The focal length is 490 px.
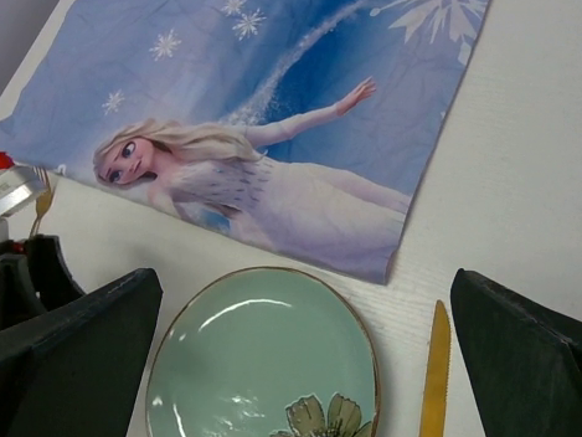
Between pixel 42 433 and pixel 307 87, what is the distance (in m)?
0.438

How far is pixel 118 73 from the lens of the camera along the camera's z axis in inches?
24.02

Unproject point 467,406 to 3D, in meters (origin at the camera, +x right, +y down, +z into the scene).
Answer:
(0.123, 0.131, 0.339)

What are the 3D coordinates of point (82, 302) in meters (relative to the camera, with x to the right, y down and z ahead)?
(-0.049, 0.020, 0.115)

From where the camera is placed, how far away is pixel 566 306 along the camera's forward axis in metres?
0.335

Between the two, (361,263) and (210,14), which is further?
(210,14)

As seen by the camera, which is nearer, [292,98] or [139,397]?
[139,397]

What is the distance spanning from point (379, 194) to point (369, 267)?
0.065 m

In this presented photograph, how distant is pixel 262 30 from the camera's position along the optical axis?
0.539m

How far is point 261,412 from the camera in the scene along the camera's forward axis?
15.40 inches

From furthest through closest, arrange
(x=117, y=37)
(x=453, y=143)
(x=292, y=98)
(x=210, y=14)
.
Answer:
(x=117, y=37) > (x=210, y=14) > (x=292, y=98) > (x=453, y=143)

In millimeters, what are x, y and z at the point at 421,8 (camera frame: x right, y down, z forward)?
(127, -205, 467)

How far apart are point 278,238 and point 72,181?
28.9 cm

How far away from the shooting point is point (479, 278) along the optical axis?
12.8 centimetres

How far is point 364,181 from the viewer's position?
427 millimetres

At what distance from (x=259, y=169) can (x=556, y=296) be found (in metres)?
0.276

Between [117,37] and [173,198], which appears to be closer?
[173,198]

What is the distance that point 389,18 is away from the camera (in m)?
0.478

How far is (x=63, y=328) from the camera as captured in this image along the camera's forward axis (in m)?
0.098

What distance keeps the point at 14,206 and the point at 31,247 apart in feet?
0.286

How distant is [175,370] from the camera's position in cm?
43.0

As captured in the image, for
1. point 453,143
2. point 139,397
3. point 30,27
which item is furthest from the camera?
point 30,27

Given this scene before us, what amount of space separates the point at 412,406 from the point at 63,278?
304 millimetres
